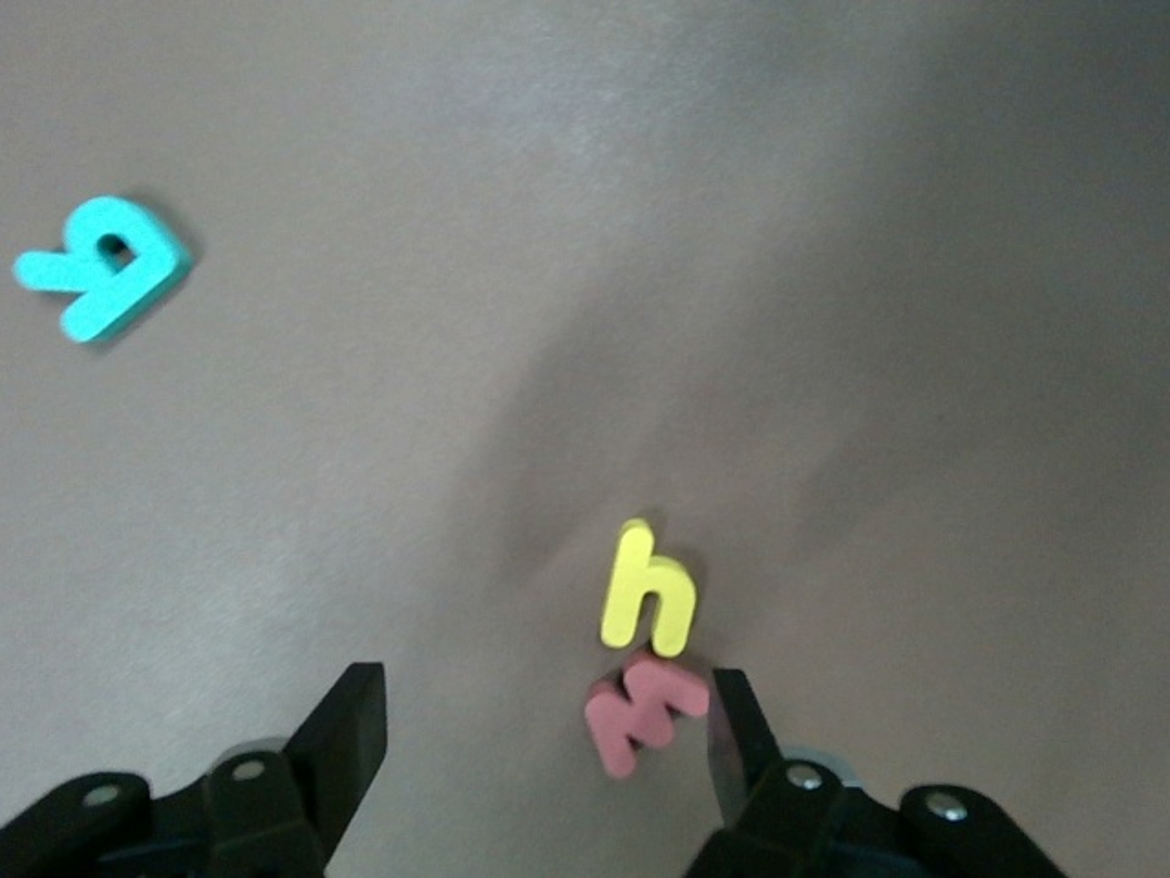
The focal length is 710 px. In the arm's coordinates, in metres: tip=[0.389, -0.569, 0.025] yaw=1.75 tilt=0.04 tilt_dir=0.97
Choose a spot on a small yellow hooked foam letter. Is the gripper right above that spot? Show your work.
Small yellow hooked foam letter: pixel (644, 571)
Spot straight below the gripper: (550, 654)
Error right in the image ≈ 0.026 m
Error up in the image ≈ 0.026 m
Image right, in the arm's axes = (cos(yaw), sin(yaw)) = (cos(1.75), sin(1.75)) = (-0.178, 0.984)
Image up, in the arm's axes = (-sin(yaw), cos(yaw)) = (-0.984, -0.178)
Move = error right · image right + error up · image up = 0.026 · (-0.178, 0.984) + 0.026 · (-0.984, -0.178) = (-0.030, 0.021) m
Goal = tip + move = (0.389, -0.569) + (-0.030, 0.021) = (0.359, -0.548) m
Distance to move = √((-0.030)² + 0.021²) = 0.037 m
Lined up (within 0.02 m)? 0.037 ≥ 0.02, so no
